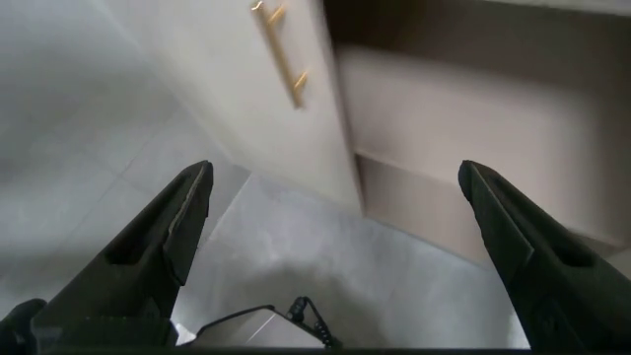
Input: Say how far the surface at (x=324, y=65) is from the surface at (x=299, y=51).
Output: Approx. 2.9 centimeters.
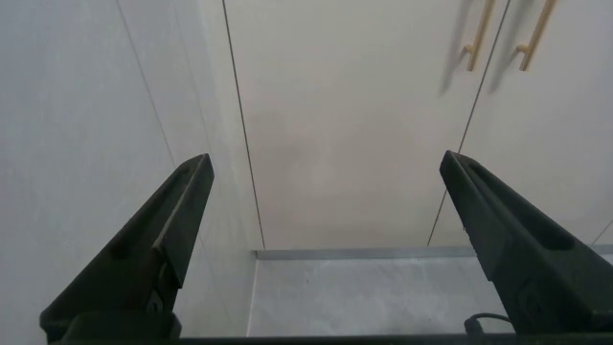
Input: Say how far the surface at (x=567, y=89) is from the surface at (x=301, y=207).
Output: Approx. 50.3 centimeters.
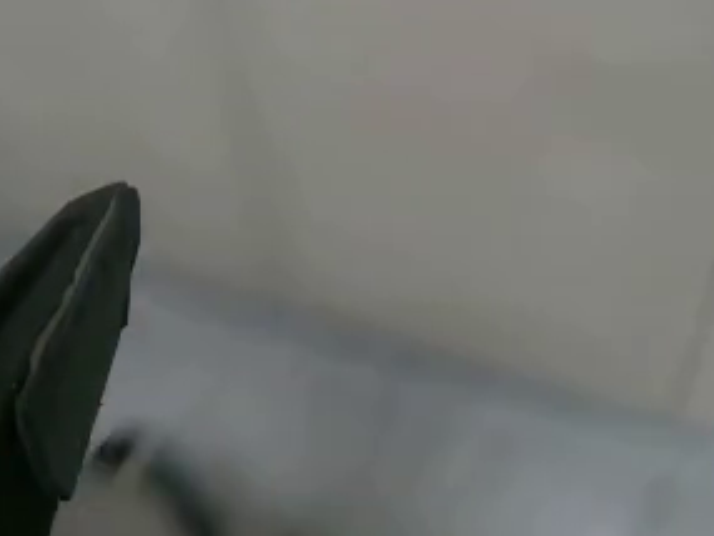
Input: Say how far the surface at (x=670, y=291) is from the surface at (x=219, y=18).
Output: Approx. 38.8 centimeters.
